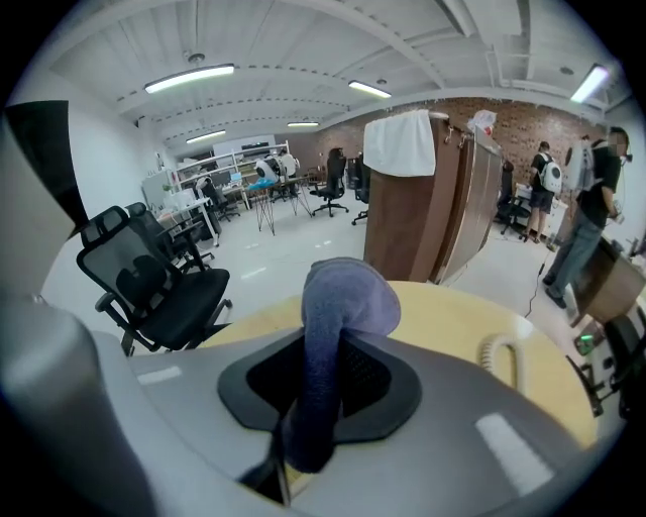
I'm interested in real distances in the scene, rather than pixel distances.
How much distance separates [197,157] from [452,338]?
6.665 m

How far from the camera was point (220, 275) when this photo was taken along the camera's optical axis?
0.734 metres

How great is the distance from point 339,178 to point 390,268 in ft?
6.839

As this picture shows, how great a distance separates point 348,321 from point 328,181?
266.4 centimetres

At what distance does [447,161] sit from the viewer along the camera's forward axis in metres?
0.423

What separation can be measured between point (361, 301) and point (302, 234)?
213.0 centimetres

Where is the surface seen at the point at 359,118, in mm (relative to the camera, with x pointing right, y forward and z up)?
(1044, 3588, 4004)

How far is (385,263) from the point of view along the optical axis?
82.4 cm

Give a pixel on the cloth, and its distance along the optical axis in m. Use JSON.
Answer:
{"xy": [347, 294], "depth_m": 0.100}

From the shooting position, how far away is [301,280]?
1382 millimetres

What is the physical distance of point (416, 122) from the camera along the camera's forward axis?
1.190 feet

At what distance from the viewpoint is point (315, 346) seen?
0.266 feet

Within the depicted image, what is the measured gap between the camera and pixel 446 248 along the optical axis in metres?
0.702

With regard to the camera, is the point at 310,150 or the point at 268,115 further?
the point at 310,150

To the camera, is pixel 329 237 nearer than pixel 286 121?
Yes

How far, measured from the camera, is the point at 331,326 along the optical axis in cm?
8.5

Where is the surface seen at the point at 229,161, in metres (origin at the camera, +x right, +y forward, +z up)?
(-3.097, 4.033, 3.004)

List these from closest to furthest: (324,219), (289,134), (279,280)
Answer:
(279,280), (324,219), (289,134)
